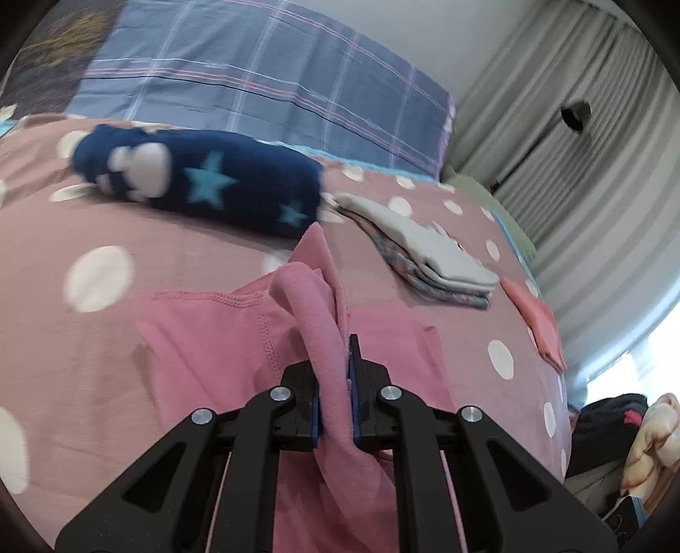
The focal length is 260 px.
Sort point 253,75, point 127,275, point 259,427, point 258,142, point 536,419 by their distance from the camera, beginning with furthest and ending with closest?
point 253,75
point 536,419
point 258,142
point 127,275
point 259,427

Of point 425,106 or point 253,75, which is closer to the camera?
point 253,75

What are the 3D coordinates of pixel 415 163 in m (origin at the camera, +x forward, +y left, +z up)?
(1.024, -0.338, 0.486)

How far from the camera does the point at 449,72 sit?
96.9 centimetres

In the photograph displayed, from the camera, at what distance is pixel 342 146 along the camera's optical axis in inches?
32.17

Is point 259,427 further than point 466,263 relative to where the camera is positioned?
No

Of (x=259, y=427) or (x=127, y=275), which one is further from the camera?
(x=127, y=275)

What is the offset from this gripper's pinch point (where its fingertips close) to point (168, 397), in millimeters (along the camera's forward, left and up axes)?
(0, 109, -43)

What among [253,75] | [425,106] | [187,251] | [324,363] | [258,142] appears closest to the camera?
[324,363]

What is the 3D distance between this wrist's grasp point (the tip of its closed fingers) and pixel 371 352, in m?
0.12

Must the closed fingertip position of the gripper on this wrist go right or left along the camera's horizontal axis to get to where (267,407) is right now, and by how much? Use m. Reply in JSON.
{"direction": "left", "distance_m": 0.020}

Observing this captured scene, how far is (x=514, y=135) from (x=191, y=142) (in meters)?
1.44

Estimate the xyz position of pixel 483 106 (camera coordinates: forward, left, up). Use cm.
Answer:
(110.2, -84.0, 98.4)

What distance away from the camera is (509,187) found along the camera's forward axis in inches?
41.22

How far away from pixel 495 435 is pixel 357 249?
1.023 feet

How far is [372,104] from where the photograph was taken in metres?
0.83

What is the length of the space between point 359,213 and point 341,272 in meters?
0.18

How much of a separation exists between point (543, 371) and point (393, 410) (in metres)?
0.52

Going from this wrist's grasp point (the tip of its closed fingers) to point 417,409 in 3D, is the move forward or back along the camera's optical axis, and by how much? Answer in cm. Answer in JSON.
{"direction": "back", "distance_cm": 6.1}

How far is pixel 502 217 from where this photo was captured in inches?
36.97

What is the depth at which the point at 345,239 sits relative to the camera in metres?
0.36

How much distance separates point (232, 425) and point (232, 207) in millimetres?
226

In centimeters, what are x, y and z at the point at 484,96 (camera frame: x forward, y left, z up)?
(107.3, -85.1, 104.5)

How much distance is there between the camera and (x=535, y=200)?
93.8 centimetres

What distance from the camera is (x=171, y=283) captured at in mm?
191

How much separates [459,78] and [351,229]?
1.37 m

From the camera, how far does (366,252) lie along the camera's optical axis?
360 millimetres
